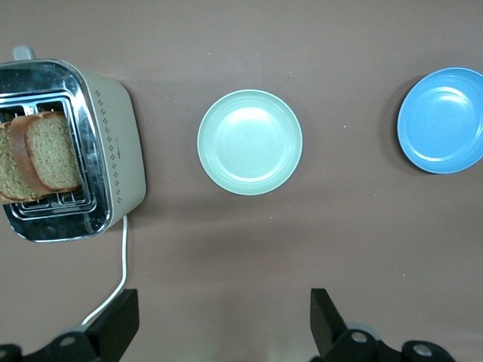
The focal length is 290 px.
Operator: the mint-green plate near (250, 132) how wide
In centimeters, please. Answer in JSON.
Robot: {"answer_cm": 20}
